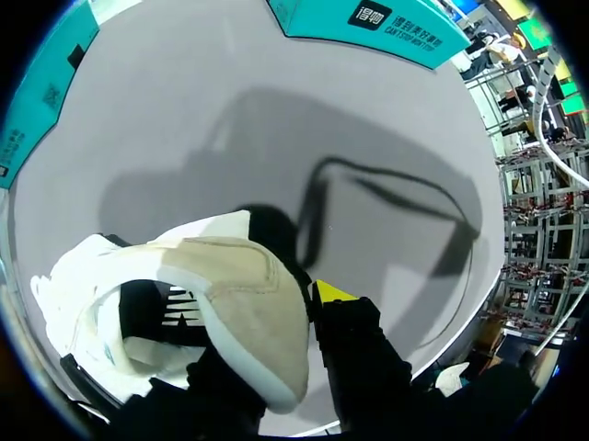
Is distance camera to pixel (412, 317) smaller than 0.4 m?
Yes.
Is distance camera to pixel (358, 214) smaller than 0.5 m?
Yes.
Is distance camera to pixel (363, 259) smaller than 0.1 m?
No.
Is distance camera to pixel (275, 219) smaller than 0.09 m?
No.
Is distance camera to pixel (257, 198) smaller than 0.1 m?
No.
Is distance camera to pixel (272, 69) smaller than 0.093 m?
No.
